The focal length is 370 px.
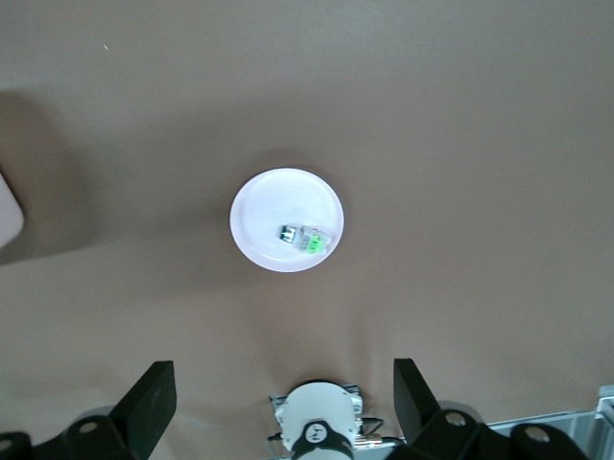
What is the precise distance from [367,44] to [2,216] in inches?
23.05

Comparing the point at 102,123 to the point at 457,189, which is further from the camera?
the point at 457,189

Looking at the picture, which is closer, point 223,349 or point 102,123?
point 102,123

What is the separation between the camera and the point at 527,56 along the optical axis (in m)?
0.53

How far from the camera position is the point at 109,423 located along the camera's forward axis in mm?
107

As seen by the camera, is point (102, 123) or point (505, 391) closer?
point (102, 123)

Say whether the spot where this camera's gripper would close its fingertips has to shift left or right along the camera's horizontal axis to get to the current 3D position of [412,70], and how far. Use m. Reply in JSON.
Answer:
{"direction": "right", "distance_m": 0.159}

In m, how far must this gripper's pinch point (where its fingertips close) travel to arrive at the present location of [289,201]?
0.46

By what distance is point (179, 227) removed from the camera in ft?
2.04

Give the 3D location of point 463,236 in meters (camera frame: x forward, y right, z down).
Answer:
(0.650, 0.272, 0.008)

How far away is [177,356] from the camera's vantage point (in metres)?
0.74

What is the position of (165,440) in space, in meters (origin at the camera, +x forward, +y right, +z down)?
(0.844, -0.329, 0.480)

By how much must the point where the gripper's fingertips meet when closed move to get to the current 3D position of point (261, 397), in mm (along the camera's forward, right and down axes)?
(632, -92, 297)

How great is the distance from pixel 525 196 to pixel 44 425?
3.538 ft

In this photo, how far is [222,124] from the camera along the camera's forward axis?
556 mm

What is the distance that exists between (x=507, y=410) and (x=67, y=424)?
986 mm

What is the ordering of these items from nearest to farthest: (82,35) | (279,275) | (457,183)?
1. (82,35)
2. (457,183)
3. (279,275)

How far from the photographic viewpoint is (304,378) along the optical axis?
777 mm

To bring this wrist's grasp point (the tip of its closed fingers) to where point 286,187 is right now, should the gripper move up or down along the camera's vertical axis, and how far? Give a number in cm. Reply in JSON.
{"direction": "up", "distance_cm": 13.0}

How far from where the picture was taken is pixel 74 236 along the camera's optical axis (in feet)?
2.04

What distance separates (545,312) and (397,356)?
0.996 feet

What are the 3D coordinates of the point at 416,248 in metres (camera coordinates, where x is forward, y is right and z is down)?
(0.657, 0.191, 0.030)

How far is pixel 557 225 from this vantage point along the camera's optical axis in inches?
25.53

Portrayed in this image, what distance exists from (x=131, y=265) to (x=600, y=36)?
809 millimetres

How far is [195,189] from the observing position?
1.955 feet

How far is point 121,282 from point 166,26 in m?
0.43

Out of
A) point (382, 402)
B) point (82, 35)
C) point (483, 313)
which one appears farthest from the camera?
point (382, 402)
